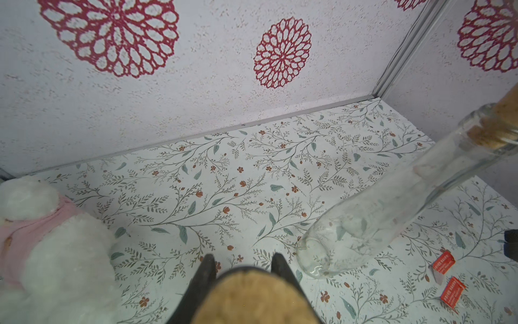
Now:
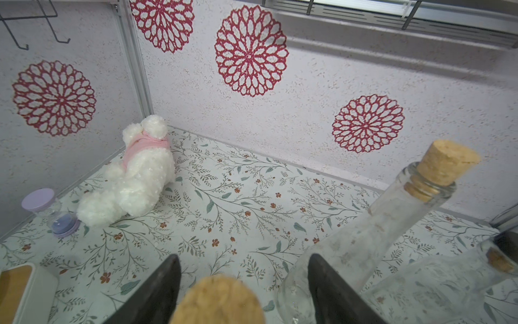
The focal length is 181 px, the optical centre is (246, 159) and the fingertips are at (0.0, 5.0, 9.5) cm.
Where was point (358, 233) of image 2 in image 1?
[403, 189]
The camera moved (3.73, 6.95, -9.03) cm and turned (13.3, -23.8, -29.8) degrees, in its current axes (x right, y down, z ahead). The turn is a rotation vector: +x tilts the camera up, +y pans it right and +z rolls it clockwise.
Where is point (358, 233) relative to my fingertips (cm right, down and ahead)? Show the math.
Match in image 1: (403, 189)
Lens distortion: small
With the camera's turn undone = (403, 189) rotated by (-13.3, 23.8, 29.8) degrees = (585, 465)
Parallax in y = 465 − 233 = 232 px
Pixels from centre = 465 − 159 = 306 px
Depth = (focal length × move down − pixels from centre × move ahead) ÷ parallax = (181 × 6.95 − 306 × (-9.03)) ÷ 232 = (1257.95 − (-2763.18)) ÷ 232 = 4021.13 ÷ 232 = 17.3 cm
Right of the camera ≈ 10.7 cm
Down from the camera ≈ 6.6 cm
From the fingertips = (right, down, depth) − fingertips = (10.7, 6.6, 17.3) − (0.0, 5.0, 9.5) = (10.7, 1.6, 7.8) cm
Between the fingers? no
